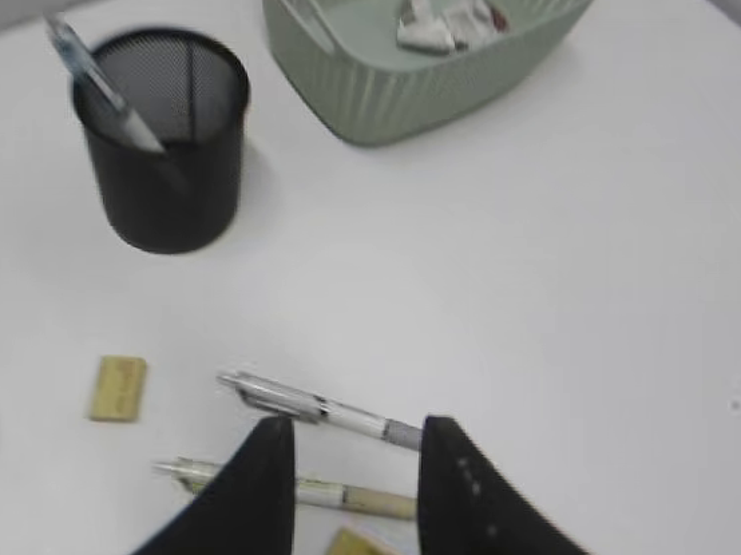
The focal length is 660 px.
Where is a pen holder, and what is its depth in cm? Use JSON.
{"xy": [170, 151], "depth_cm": 29.5}
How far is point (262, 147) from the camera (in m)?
0.421
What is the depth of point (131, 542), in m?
0.311
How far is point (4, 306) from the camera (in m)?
0.349
